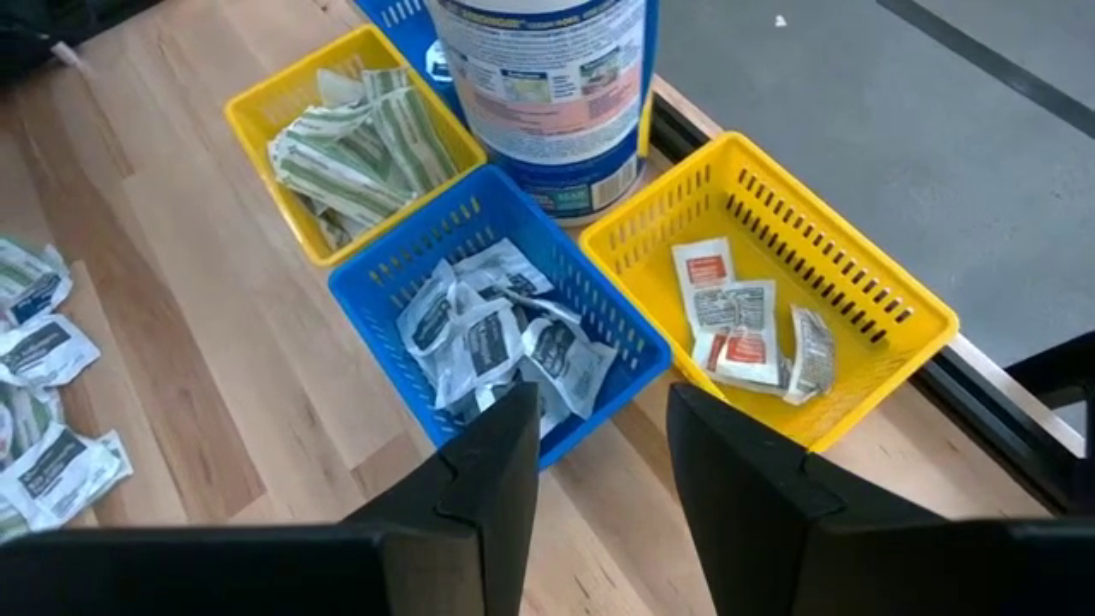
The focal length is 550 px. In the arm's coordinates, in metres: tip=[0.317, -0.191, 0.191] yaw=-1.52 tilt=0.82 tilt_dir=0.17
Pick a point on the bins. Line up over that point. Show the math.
Bins: pixel (512, 349)
Where the gripper would land: (628, 511)
Offset right in the image: about -0.053 m
Offset up in the image: about 0.070 m
Image right, in the arm's axes = (cos(yaw), sin(yaw)) = (cos(-1.52), sin(-1.52)) = (0.051, -0.999)
Image up, in the arm's axes = (-sin(yaw), cos(yaw)) = (0.999, 0.051)
Move = offset right * image right + offset up * image up = -0.053 * (0.051, -0.999) + 0.070 * (0.999, 0.051) = (0.067, 0.057) m
Target = tip + move = (0.317, -0.191) + (0.067, 0.057) = (0.384, -0.134) m
Length of the move = sqrt(0.067^2 + 0.057^2) = 0.088 m
Lined up to begin with (within 0.02 m)? 0.088 >= 0.02, so no
